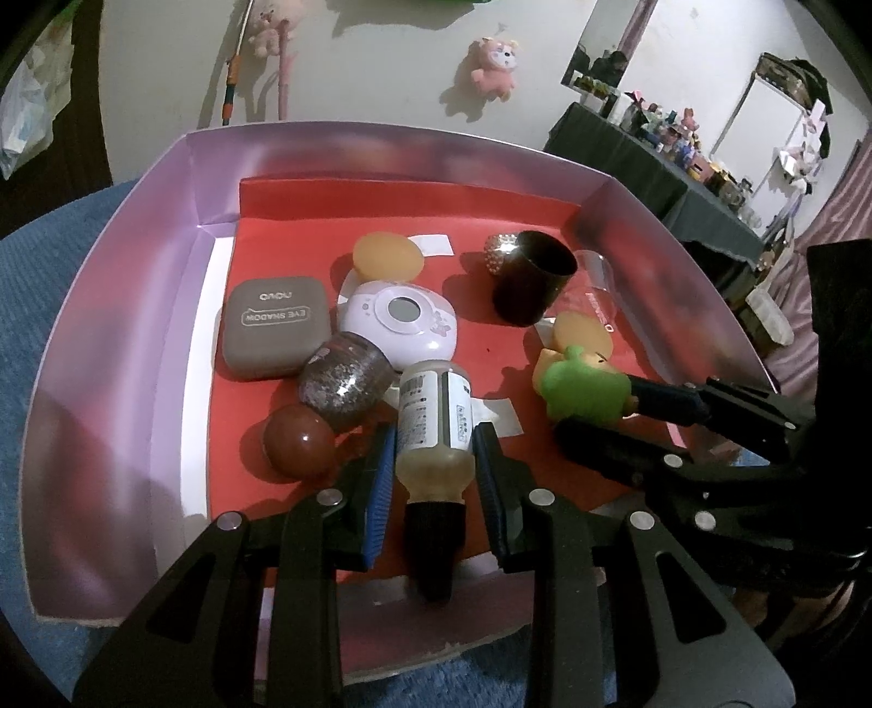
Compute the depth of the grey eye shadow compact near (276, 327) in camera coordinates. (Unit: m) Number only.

0.129

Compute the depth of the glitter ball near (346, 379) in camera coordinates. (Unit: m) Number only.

0.114

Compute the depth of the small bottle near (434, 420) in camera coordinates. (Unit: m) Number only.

0.111

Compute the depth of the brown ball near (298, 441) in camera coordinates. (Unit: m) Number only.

0.101

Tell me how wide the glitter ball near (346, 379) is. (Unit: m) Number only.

0.030

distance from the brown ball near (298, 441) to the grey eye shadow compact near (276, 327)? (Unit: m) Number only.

0.052

